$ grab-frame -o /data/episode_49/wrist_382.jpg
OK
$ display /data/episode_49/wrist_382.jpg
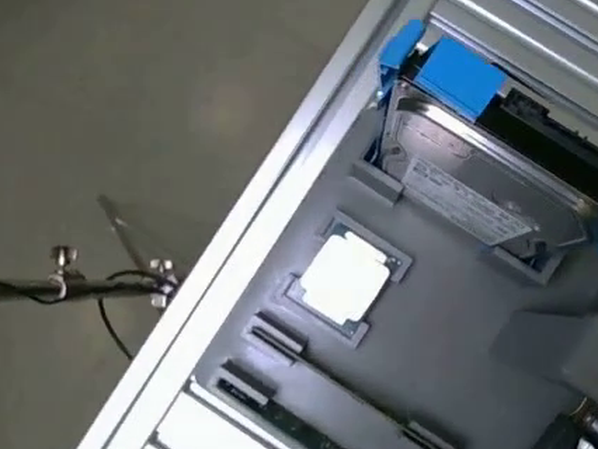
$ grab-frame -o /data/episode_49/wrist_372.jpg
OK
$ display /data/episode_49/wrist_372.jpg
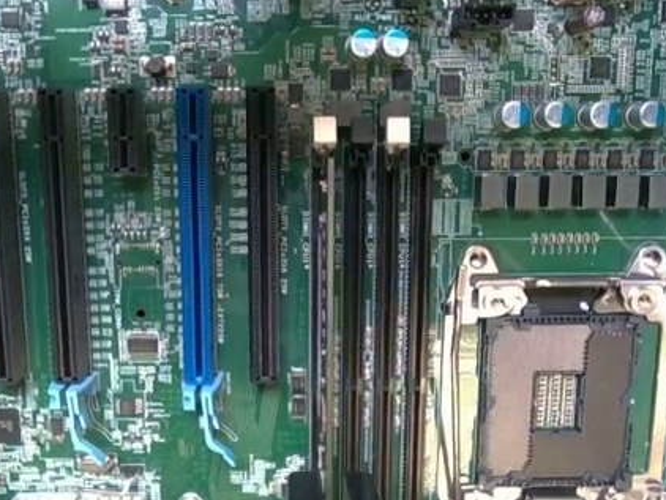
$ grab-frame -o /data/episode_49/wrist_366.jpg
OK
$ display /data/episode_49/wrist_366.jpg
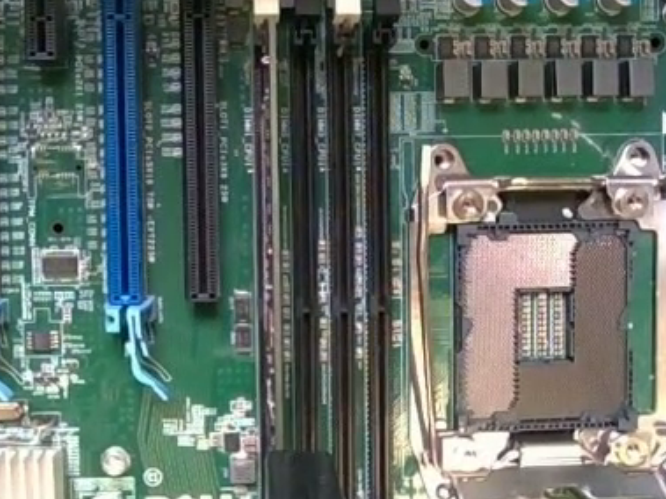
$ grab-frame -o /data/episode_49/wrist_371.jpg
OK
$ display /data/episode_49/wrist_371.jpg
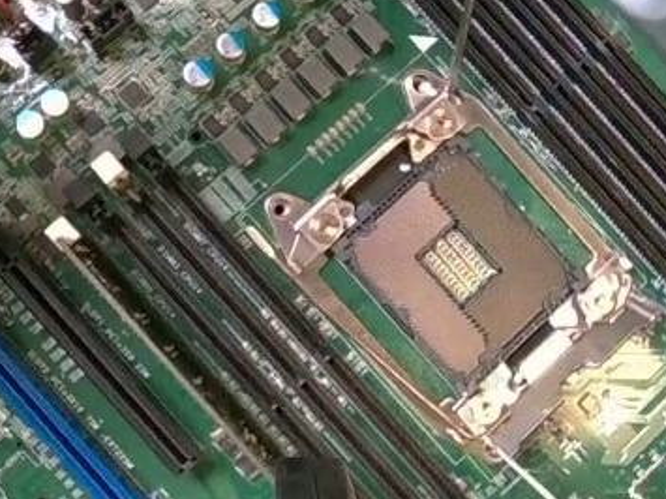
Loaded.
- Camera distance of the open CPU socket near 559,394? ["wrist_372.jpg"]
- The camera is 210 mm from the open CPU socket near 559,394.
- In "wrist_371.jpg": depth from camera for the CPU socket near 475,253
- It's about 226 mm away.
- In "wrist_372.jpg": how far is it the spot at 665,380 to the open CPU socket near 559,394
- I'd say 36 mm.
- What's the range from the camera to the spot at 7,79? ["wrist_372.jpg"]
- The spot at 7,79 sits about 182 mm away.
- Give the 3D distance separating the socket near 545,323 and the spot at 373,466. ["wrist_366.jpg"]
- About 63 mm.
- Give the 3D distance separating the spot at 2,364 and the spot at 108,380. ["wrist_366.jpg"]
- Just about 30 mm.
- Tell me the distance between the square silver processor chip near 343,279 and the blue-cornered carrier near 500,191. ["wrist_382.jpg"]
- roughly 127 mm
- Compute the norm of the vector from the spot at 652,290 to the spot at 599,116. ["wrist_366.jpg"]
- Around 52 mm.
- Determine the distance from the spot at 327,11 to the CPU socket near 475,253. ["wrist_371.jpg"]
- Close to 85 mm.
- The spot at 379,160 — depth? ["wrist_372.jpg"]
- Looks like 192 mm.
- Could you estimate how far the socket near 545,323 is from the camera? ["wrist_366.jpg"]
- 206 mm, roughly.
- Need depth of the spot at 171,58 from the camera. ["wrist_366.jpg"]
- Maybe 185 mm.
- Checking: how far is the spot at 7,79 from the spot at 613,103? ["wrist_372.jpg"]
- About 187 mm.
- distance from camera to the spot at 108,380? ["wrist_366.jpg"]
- 189 mm or so.
